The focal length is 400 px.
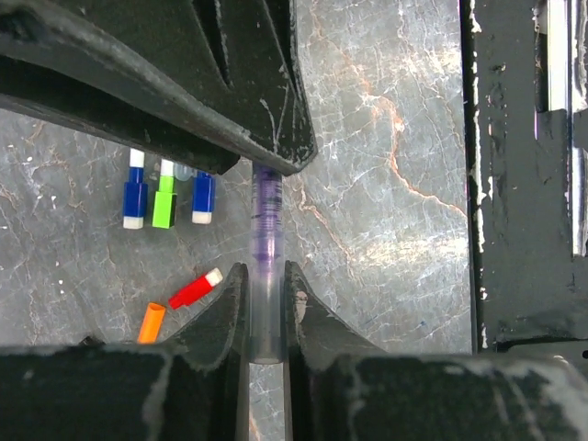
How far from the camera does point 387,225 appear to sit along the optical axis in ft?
0.90

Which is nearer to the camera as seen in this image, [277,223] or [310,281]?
[277,223]

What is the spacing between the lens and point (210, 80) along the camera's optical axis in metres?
0.08

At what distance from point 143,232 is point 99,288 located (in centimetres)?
5.3

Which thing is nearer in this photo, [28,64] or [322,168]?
[28,64]

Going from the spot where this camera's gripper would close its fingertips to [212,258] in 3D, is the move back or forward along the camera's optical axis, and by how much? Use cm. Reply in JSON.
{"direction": "forward", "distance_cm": 12.7}

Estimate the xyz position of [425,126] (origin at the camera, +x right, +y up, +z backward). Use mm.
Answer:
(87, 63, -268)

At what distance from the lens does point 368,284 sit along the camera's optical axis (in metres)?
0.28

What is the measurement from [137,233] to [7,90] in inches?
8.02

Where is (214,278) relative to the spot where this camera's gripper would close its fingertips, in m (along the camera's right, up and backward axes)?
(-0.044, -0.020, -0.117)

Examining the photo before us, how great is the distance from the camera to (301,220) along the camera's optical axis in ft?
0.90

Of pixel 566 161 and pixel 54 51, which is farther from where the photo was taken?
pixel 566 161

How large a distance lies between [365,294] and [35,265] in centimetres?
23.7

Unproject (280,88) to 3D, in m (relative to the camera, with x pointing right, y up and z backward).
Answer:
(-0.004, 0.034, -0.102)

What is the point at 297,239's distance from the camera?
0.904 feet

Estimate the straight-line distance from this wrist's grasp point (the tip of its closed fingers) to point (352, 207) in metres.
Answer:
0.14

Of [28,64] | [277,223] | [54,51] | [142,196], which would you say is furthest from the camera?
[142,196]

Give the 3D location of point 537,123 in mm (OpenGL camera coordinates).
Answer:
(161, 64, -269)

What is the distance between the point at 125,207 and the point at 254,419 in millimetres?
231

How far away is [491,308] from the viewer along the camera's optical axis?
28.2 centimetres

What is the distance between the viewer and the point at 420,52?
263 millimetres

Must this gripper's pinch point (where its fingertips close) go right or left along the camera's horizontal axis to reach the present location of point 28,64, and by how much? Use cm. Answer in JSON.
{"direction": "left", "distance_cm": 4.6}

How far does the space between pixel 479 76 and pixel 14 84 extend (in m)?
0.27

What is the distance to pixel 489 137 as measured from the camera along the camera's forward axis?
269mm

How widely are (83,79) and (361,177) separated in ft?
0.72

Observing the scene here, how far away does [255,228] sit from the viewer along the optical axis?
0.12m

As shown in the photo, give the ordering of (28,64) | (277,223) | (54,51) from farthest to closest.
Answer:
(277,223) > (28,64) > (54,51)
